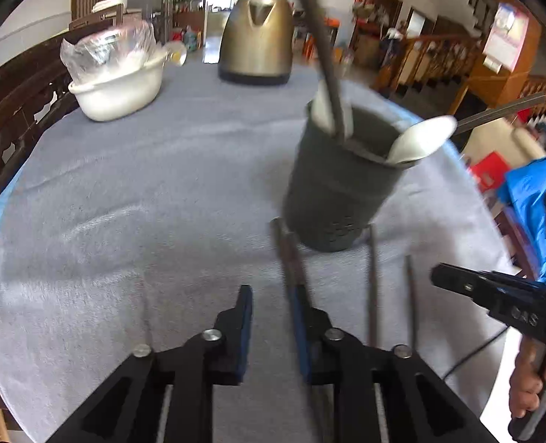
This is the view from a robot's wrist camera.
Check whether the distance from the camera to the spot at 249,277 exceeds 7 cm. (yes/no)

yes

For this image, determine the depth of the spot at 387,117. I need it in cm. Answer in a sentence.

That's 36.7 cm.

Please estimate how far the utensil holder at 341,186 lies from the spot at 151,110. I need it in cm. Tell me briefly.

Somewhere around 28.3 cm.

